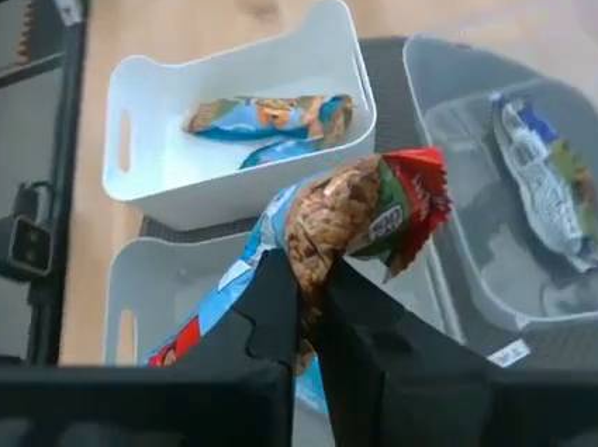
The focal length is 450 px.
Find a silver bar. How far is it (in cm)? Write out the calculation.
Position in the image: (545, 172)
Endpoints: (518, 98), (589, 268)
Size in pixels = sqrt((589 - 518)^2 + (268 - 98)^2) = 184 px
True size ≈ 12.1 cm
Depth = focal length * true size / size in pixels = 450 * 12.1 / 184 = 29.6 cm
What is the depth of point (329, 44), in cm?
37.0
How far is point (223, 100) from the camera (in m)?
0.40
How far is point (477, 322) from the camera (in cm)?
28.9
